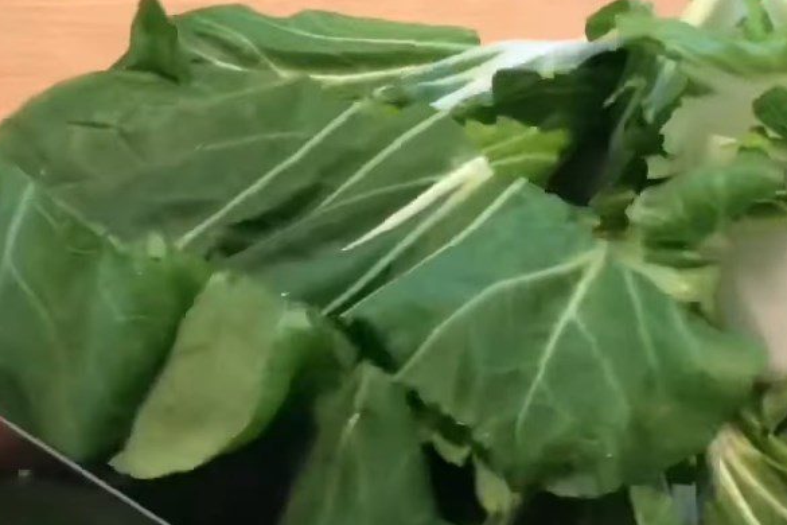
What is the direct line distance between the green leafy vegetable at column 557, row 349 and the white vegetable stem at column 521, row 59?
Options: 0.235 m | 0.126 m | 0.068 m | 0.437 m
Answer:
0.126 m
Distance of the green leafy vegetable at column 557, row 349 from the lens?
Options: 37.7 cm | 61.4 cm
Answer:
61.4 cm
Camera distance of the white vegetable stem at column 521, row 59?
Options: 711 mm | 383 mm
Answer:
711 mm
